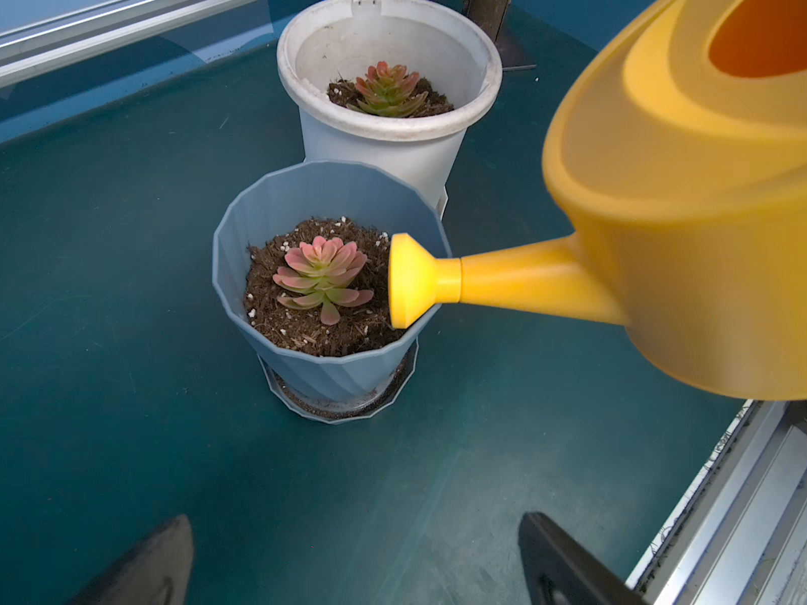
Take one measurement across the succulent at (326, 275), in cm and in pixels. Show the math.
Real span ≈ 6.1 cm
Opposite edges: (284, 305), (362, 252)
Apparent span = √((362 - 284)² + (305 - 252)²) = 94 px
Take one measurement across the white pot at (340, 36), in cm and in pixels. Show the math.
Real span ≈ 15.0 cm
Opposite edges: (278, 45), (474, 122)
Apparent span = √((474 - 278)² + (122 - 45)²) = 211 px
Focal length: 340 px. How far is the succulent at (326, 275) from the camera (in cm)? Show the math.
Distance from the camera = focal length · real span / apparent span = 340 · 6.1 / 94 = 22.1 cm
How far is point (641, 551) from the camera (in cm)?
25.0
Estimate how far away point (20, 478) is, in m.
0.25
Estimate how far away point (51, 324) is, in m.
0.30
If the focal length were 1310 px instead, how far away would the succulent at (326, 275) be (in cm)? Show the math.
Distance from the camera = focal length · real span / apparent span = 1310 · 6.1 / 94 = 85.0 cm
